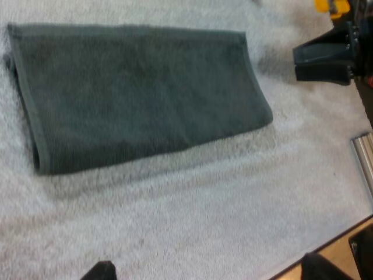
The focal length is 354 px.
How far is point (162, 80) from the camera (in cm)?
39.2
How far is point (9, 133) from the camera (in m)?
0.295
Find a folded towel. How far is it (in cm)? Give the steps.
Position in the image: (140, 94)
Endpoints: (130, 25), (155, 154)
Span in the image = sqrt((155 - 130)**2 + (154 - 25)**2) = 131 px
Real span ~ 14.3 cm
Depth = focal length * real span / span in the image = 354 * 14.3 / 131 = 38.6 cm
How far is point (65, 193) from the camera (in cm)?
31.1
